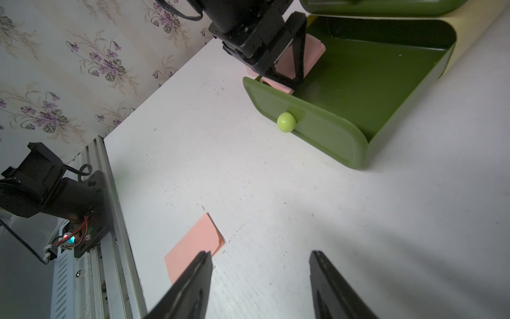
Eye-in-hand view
The forward offset of the round knob from the gripper's fingertips along the gripper's axis is 154 mm.
In tool coordinates, the vertical delta from the gripper's pointing axis to the round knob is 28 mm up.
